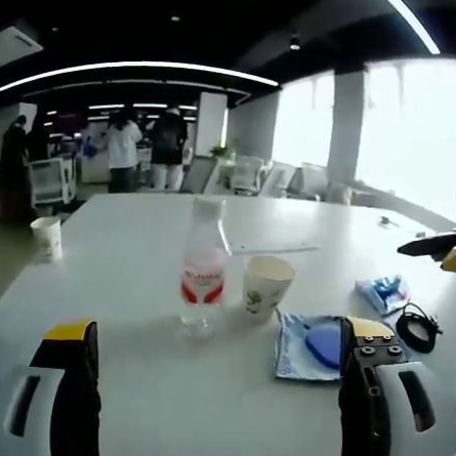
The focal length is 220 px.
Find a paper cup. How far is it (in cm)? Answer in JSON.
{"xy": [266, 284], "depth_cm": 26.1}
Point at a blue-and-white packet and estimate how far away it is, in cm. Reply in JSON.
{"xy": [306, 345], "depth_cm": 24.1}
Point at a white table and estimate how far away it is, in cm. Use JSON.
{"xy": [140, 235], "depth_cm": 54.2}
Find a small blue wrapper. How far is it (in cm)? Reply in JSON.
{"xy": [381, 291], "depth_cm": 32.3}
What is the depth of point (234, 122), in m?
5.739
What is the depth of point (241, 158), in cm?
324.2
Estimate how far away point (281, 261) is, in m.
0.311
